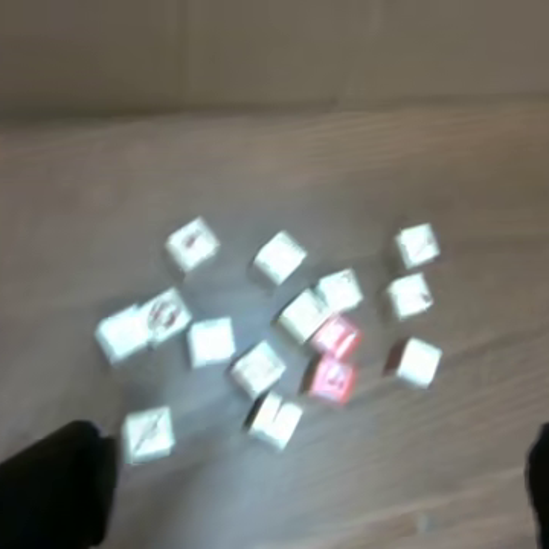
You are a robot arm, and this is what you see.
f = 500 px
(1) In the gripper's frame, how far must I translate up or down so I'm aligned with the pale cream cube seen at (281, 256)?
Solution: In gripper coordinates, the vertical correction needed to align with the pale cream cube seen at (281, 256) is 9.5 centimetres down.
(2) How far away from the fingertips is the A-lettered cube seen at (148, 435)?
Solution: That's about 29.4 centimetres.
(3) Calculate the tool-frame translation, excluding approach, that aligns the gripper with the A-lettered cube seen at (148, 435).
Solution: It's 11.2 centimetres to the left and 18.7 centimetres down.
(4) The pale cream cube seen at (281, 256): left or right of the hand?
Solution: left
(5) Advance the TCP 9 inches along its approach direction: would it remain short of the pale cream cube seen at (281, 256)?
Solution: Yes.
